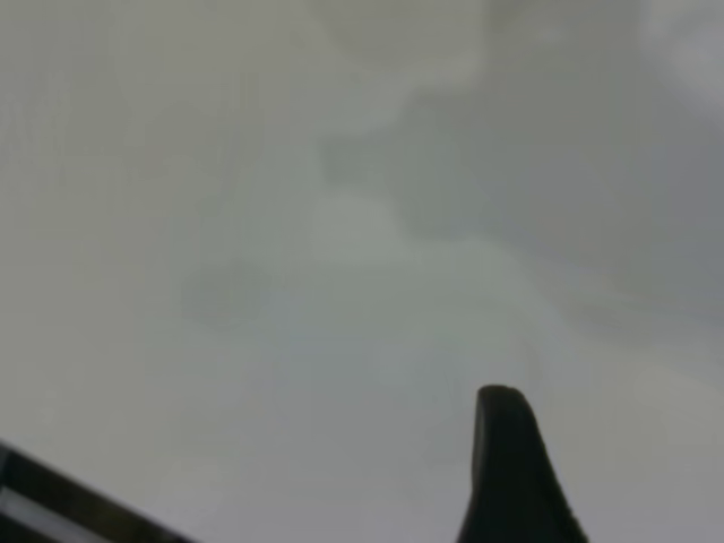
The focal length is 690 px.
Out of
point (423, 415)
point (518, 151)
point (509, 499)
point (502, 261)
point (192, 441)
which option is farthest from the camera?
point (192, 441)

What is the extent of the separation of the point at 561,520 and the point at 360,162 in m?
0.187

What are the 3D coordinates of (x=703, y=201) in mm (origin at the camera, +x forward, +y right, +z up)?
(241, 115, 27)

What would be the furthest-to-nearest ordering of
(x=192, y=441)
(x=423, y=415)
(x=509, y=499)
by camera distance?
1. (x=192, y=441)
2. (x=423, y=415)
3. (x=509, y=499)

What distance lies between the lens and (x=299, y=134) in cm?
25.4

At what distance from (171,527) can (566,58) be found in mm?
312

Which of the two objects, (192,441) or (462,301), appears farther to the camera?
(192,441)

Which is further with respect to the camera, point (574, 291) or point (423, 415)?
point (423, 415)

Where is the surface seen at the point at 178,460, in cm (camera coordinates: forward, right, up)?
(35.5, -9.7, -9.2)

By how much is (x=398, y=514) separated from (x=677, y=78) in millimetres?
234

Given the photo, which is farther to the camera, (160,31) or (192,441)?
(192,441)

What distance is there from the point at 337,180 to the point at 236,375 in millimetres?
111

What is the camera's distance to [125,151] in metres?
0.271

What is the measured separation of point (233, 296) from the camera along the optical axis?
29.7 centimetres

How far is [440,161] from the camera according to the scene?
0.820ft

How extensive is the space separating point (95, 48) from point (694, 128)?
20.9 cm

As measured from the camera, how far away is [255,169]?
26.5cm

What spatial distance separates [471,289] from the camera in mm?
274

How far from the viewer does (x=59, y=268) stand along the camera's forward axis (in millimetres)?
305

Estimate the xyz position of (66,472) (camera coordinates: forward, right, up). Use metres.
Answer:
(0.375, -0.163, -0.103)

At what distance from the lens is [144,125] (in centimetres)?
26.4

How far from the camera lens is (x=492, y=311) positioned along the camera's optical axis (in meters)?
0.277

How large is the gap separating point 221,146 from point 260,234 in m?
0.038
